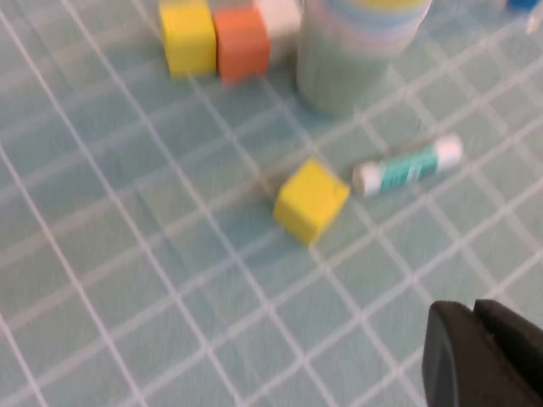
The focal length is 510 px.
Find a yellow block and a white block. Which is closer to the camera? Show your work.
Yellow block: at (314, 195), depth ≈ 34.1 cm
White block: at (282, 14), depth ≈ 40.2 cm
Compare the depths: 34.1 < 40.2
Closer: yellow block
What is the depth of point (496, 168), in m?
0.413
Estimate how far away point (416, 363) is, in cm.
34.5
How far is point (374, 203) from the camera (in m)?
0.386
